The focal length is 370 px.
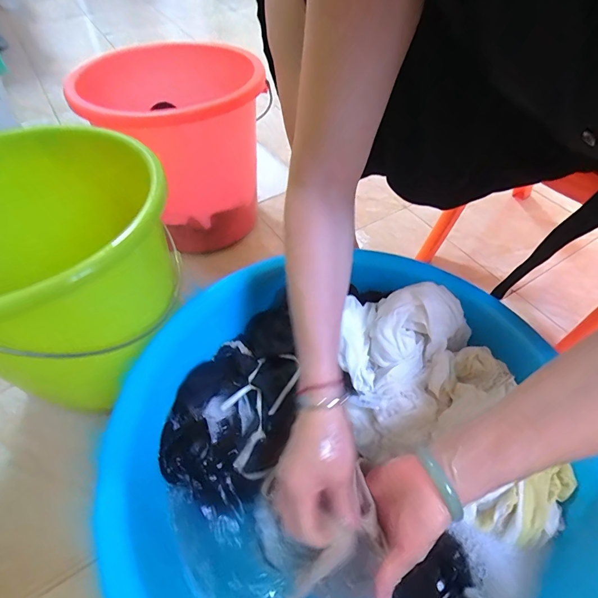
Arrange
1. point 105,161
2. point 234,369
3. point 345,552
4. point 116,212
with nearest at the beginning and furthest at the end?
point 345,552
point 234,369
point 105,161
point 116,212

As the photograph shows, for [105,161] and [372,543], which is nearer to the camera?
[372,543]

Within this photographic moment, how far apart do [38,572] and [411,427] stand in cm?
46.6

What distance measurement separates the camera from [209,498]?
0.422m

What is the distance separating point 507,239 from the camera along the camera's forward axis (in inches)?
33.45

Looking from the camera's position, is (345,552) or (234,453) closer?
(345,552)

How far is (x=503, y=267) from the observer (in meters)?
0.727

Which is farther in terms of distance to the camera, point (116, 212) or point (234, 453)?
point (116, 212)

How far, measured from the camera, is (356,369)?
0.444 metres

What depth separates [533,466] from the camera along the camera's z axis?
29.4 centimetres

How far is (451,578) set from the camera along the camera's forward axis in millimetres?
377

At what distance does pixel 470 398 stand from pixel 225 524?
0.307 meters

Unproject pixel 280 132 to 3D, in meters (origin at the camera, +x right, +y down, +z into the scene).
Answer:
(-0.052, -0.468, 1.042)

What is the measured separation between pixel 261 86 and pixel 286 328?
40.2cm

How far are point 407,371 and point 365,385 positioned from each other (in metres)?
0.052

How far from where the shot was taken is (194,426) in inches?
17.30

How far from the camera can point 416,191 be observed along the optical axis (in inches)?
20.85

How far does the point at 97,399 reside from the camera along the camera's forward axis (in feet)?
1.689

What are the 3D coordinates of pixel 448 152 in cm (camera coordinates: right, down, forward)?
(18.5, -18.1, 45.7)

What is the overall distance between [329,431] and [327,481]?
0.142 feet

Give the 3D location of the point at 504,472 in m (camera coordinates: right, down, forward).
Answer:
(0.168, 0.142, 0.302)

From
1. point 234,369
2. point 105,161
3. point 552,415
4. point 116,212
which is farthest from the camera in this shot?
point 116,212

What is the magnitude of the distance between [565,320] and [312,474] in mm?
595
